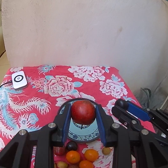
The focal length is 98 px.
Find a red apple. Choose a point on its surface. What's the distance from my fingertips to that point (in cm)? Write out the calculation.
Where the fingertips would meet: pixel (82, 107), depth ≈ 13.1 cm
Red apple: pixel (83, 112), depth ≈ 10.4 cm
Forward = object depth - fingertip depth = 10.4 - 13.1 = -2.7 cm
Right of the fingertips ≈ 0.2 cm
Down from the fingertips ≈ -0.1 cm
Straight-line distance = √(forward² + right² + down²) = √((-2.7)² + 0.2² + (-0.1)²) = 2.7 cm
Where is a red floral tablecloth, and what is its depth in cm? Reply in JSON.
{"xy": [25, 100], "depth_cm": 28.5}
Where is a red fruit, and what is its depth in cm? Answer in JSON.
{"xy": [59, 150], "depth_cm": 17.9}
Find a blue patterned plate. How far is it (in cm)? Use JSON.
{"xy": [83, 134], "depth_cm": 24.0}
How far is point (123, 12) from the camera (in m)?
0.330
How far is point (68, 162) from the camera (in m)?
0.168
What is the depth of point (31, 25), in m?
0.293
